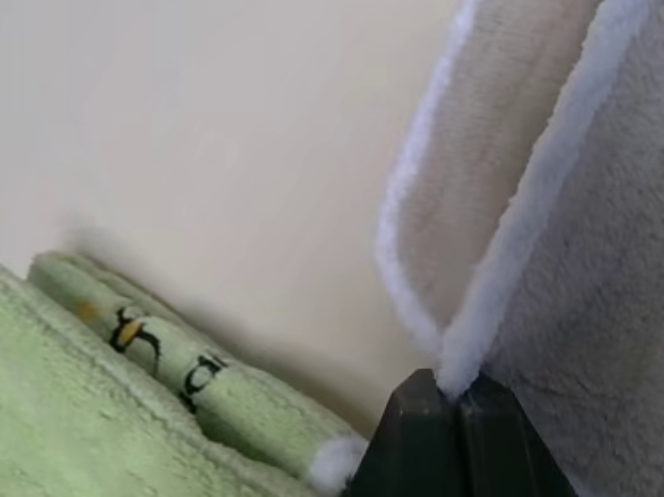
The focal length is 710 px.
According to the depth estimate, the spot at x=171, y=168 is 0.231 metres from the camera.
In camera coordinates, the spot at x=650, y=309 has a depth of 0.125 metres.
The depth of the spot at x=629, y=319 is 0.127 metres.
